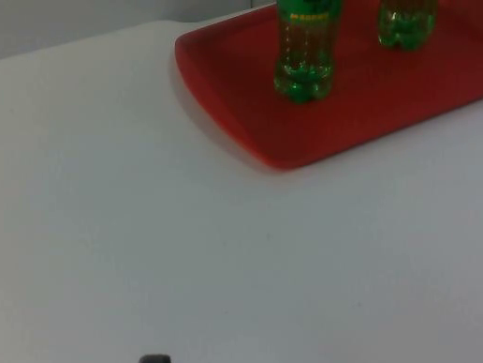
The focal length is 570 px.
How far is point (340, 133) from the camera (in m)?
0.58
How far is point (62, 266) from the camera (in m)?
0.50
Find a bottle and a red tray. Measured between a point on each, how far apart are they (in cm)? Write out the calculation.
Bottle: at (309, 22), depth ~ 53.8 cm
Red tray: at (386, 91), depth ~ 61.5 cm
Gap across the image ~ 10.8 cm
Depth gap = 61.5 - 53.8 = 7.7 cm
Straight-line distance = sqrt(gap across the image**2 + depth gap**2) = sqrt(10.8**2 + 7.7**2) = 13.3 cm
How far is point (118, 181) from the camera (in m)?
0.57
